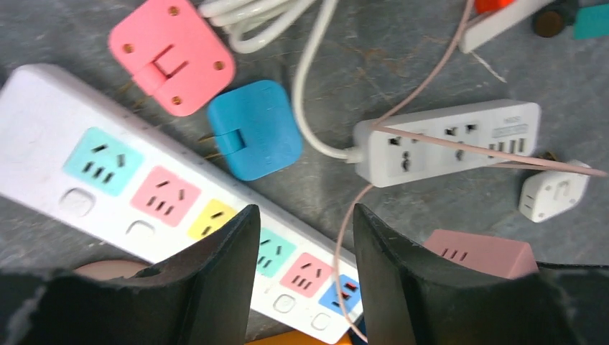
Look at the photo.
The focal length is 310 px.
Prompt: 11 centimetres: is the blue plug at (255, 129) wider than that? (yes/no)
Response: No.

Prompt: Tell me the distance between the blue plug at (255, 129) and the white multi-socket strip at (432, 159). Report lengths in centimeters. Round it.
Response: 14

Prompt: Give me the range from the camera to the white multi-socket strip. Report lengths in centimeters. Round it.
Response: 25

Prompt: Estimate the camera's range to the pink plug at (172, 53). Report lengths in centimeters. Round it.
Response: 19

